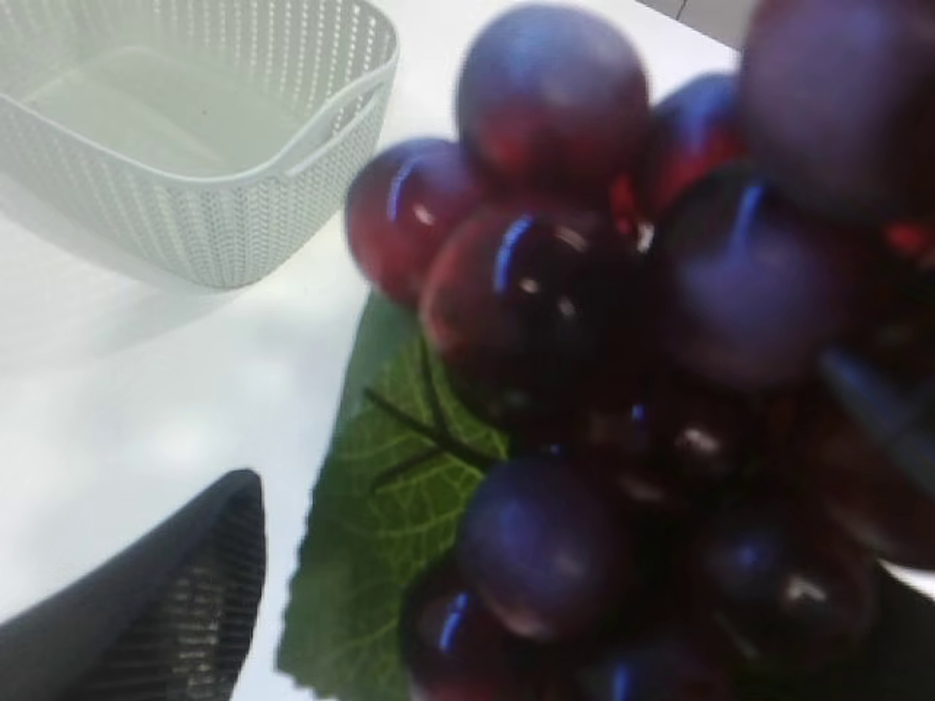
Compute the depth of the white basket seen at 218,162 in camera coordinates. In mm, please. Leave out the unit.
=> 393
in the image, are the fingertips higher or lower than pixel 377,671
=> higher
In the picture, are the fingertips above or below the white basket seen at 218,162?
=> below
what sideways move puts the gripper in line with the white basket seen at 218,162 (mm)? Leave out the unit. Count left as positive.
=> 140
